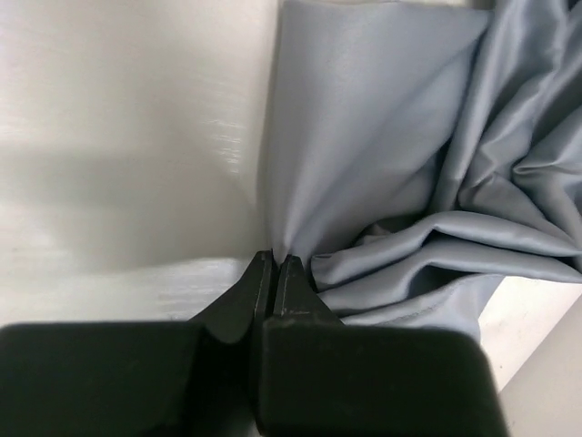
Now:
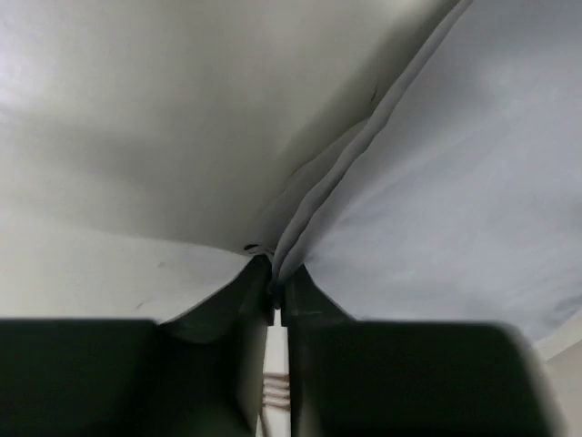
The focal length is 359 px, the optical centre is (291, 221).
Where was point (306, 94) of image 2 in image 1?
out of view
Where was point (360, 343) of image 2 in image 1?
on the gripper
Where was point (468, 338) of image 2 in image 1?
on the gripper
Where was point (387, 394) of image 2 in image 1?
on the gripper
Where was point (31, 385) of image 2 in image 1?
on the gripper
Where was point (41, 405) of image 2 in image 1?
on the gripper
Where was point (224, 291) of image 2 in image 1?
on the gripper
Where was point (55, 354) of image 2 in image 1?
on the gripper
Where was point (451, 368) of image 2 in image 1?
on the gripper
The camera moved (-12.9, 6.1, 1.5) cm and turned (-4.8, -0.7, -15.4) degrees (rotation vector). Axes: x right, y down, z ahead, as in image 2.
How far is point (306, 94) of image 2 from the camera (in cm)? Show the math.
Match in image 1: out of view, so can't triangulate
Estimated depth ~ 10.6 cm
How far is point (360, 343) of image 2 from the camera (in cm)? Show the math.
Match in image 1: it moves with the camera, so can't triangulate
Estimated depth ~ 3.3 cm
